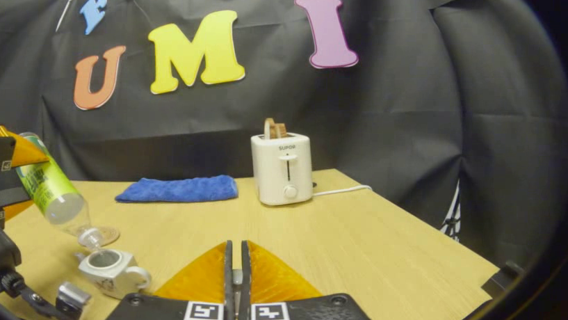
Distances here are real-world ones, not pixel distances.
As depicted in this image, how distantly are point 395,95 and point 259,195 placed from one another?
21.15 inches

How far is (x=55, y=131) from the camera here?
62.2 centimetres

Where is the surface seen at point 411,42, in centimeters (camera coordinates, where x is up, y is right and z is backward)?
(42.8, 46.8, -56.2)

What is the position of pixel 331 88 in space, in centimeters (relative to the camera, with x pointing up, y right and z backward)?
(24.3, 15.4, -63.5)

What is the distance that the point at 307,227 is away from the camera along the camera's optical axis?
37.9 cm

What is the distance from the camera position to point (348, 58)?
589 millimetres

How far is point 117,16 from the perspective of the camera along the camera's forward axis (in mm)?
580

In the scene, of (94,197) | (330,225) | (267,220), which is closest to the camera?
(330,225)

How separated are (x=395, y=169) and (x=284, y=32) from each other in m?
0.612

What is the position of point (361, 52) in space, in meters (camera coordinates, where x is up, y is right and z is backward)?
(0.368, 0.262, -0.589)

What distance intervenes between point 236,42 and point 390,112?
1.842 feet

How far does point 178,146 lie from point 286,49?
506 mm

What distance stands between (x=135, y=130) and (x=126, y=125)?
53mm

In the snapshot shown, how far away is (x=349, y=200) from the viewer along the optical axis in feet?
1.597

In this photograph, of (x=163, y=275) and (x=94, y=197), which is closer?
(x=163, y=275)

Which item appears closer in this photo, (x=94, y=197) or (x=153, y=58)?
(x=94, y=197)

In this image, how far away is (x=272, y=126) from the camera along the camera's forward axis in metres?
0.554

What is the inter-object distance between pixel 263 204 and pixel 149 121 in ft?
1.722

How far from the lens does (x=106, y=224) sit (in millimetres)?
348

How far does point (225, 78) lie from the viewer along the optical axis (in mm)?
647

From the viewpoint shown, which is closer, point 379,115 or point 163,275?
point 163,275

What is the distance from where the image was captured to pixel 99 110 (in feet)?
2.076

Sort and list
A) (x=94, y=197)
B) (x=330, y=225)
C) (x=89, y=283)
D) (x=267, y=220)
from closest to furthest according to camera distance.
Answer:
1. (x=89, y=283)
2. (x=330, y=225)
3. (x=267, y=220)
4. (x=94, y=197)
